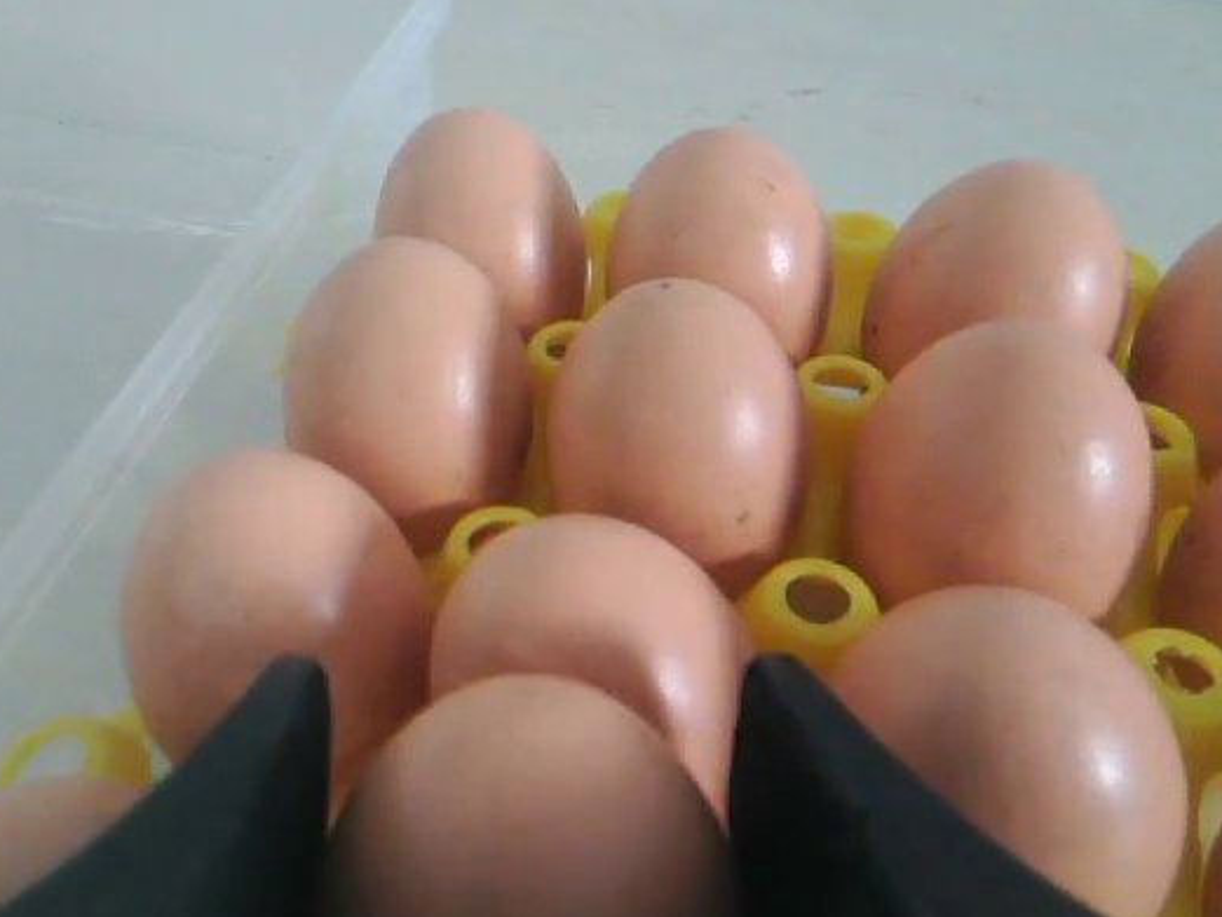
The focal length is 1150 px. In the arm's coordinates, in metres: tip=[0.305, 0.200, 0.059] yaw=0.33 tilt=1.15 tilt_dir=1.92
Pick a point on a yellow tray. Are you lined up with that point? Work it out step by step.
Yellow tray: pixel (819, 603)
Where the gripper would land if it went straight down: (537, 737)
Gap right in the image ~ 0.041 m
Gap up in the image ~ 0.042 m
Image right, in the arm's axes = (cos(yaw), sin(yaw)) = (cos(0.33), sin(0.33)) = (0.946, 0.324)
Image up, in the arm's axes = (-sin(yaw), cos(yaw)) = (-0.324, 0.946)
Move = gap right * image right + gap up * image up = 0.041 * (0.946, 0.324) + 0.042 * (-0.324, 0.946) = (0.025, 0.053) m
Goal = tip + move = (0.305, 0.200) + (0.025, 0.053) = (0.330, 0.253) m
Distance to move = sqrt(0.025**2 + 0.053**2) = 0.059 m
Lined up (within 0.02 m)? 0.059 >= 0.02, so no
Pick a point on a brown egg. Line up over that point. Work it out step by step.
Brown egg: pixel (526, 880)
Where the gripper would land if it went straight down: (537, 737)
Gap right in the image ~ -0.001 m
Gap up in the image ~ -0.023 m
Image right, in the arm's axes = (cos(yaw), sin(yaw)) = (cos(0.33), sin(0.33)) = (0.946, 0.324)
Image up, in the arm's axes = (-sin(yaw), cos(yaw)) = (-0.324, 0.946)
Move = gap right * image right + gap up * image up = -0.001 * (0.946, 0.324) + (-0.023) * (-0.324, 0.946) = (0.007, -0.022) m
Goal = tip + move = (0.305, 0.200) + (0.007, -0.022) = (0.312, 0.178) m
Distance to move = sqrt(0.007**2 + (-0.022)**2) = 0.023 m
Lined up already (within 0.02 m)? 0.023 >= 0.02, so no
